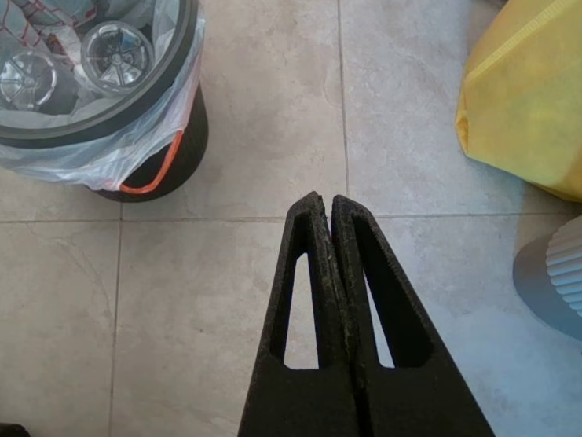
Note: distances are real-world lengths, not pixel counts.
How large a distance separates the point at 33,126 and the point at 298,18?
0.44 meters

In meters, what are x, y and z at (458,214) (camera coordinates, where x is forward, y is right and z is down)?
(0.673, 0.225, -0.004)

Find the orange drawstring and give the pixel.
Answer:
(154, 175)

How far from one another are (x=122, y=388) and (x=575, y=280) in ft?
1.78

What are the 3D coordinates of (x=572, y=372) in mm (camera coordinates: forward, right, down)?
(633, 364, 200)

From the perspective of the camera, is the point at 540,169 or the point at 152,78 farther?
the point at 540,169

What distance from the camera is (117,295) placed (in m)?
0.65

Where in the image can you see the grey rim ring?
(44, 131)

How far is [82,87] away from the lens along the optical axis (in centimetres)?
50.8

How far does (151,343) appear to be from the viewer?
633mm

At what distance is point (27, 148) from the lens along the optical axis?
1.366 ft

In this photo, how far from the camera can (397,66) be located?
2.361ft

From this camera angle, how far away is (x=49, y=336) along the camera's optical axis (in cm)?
63.2

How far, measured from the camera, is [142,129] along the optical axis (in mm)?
443

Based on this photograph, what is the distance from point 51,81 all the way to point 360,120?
0.40m

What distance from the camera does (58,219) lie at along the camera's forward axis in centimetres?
67.1

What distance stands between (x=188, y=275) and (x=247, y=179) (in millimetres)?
152

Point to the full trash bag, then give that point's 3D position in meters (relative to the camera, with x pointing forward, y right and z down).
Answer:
(44, 49), at (0.531, -0.264, -0.180)

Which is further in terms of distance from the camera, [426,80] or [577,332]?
[426,80]
